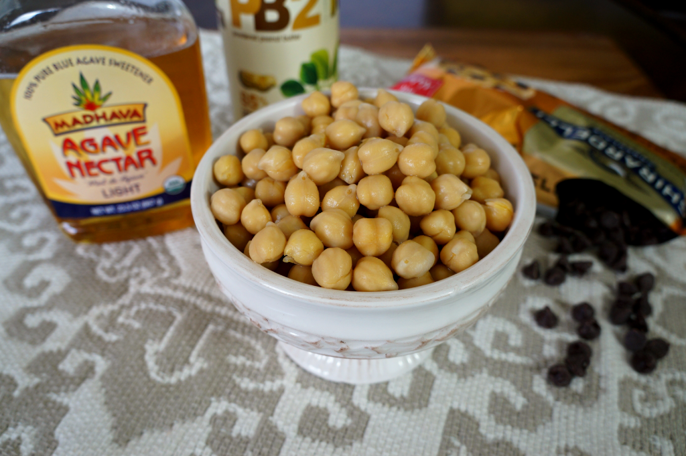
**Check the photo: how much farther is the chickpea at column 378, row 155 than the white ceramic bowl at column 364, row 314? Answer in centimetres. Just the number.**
2.9

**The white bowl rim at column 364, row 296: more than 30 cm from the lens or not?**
no

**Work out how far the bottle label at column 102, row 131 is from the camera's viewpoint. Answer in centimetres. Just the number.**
28.1

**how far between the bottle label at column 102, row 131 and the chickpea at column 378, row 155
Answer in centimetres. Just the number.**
13.6

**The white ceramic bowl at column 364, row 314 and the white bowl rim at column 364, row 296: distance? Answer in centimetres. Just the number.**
0.6

